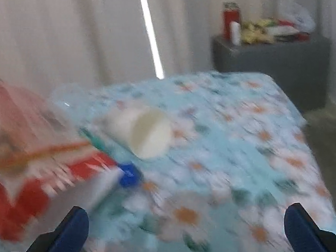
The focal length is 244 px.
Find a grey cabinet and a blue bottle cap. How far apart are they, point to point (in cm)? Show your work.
Grey cabinet: at (270, 66), depth: about 105.3 cm
Blue bottle cap: at (130, 179), depth: about 27.6 cm
Gap across the image: about 60.4 cm
Depth gap = 105.3 - 27.6 = 77.7 cm
Straight-line distance = sqrt(gap across the image^2 + depth gap^2) = sqrt(60.4^2 + 77.7^2) = 98.4 cm
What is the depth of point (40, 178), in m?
0.174
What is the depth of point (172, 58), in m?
1.216
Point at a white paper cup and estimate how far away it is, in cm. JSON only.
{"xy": [144, 127], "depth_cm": 32.5}
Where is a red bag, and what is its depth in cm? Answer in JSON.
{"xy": [17, 165], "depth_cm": 16.8}
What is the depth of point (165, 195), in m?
0.267
